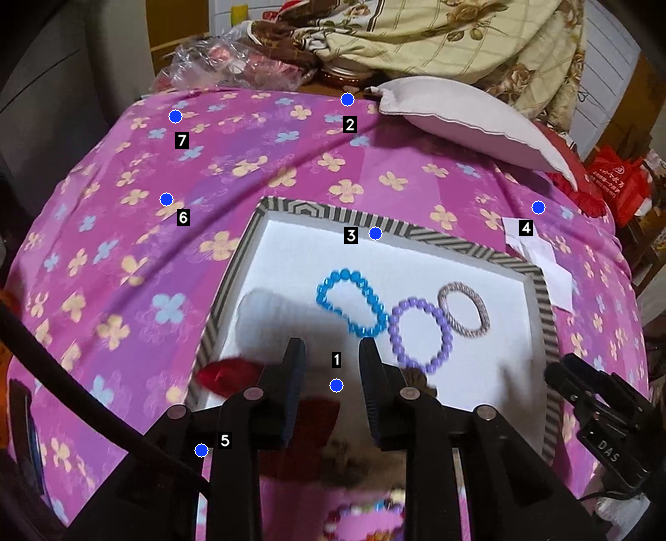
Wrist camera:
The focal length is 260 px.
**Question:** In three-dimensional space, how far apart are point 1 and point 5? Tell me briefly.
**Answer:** Estimated: 144 millimeters.

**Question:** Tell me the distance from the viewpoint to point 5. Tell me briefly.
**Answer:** The depth is 60 millimeters.

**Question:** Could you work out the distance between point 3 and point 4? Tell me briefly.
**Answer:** Somewhere around 358 millimeters.

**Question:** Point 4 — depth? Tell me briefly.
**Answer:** 346 millimeters, roughly.

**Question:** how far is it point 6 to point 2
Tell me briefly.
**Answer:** They're about 396 millimeters apart.

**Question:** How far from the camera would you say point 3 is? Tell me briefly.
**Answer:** I'd say 254 millimeters.

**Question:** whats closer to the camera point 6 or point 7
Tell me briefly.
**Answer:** Point 6.

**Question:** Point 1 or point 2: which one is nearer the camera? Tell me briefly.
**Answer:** Point 1, by the look of it.

